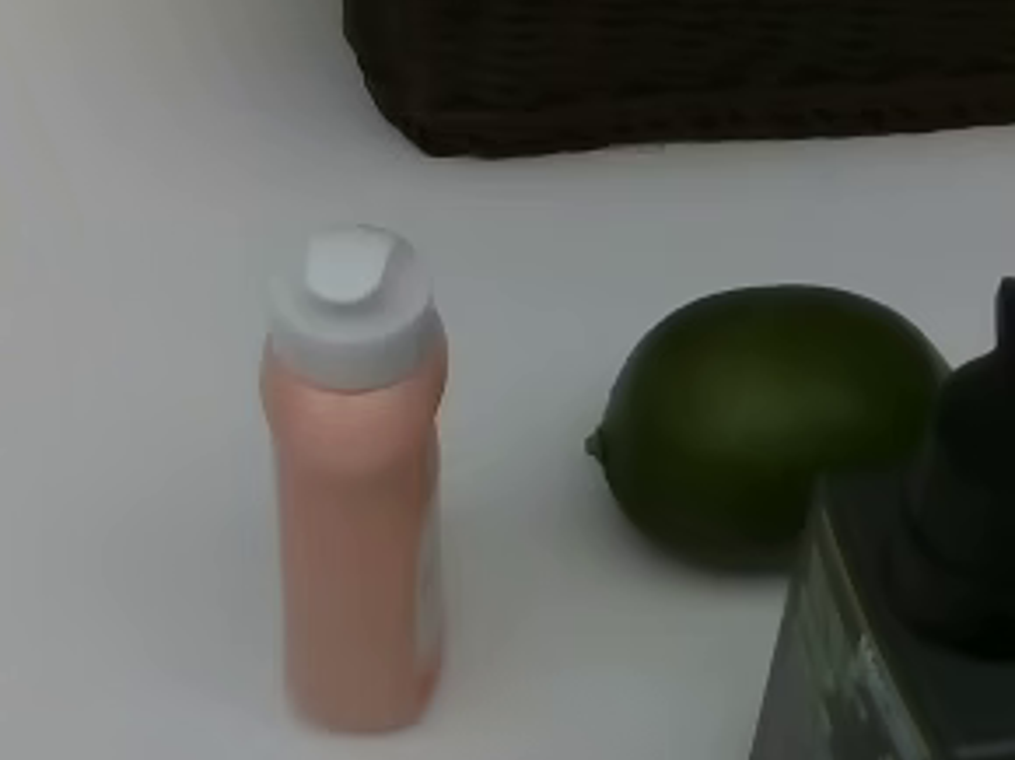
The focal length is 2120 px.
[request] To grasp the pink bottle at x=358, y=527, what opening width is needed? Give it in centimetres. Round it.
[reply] about 3cm
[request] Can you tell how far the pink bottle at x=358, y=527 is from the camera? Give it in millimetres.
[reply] about 381mm
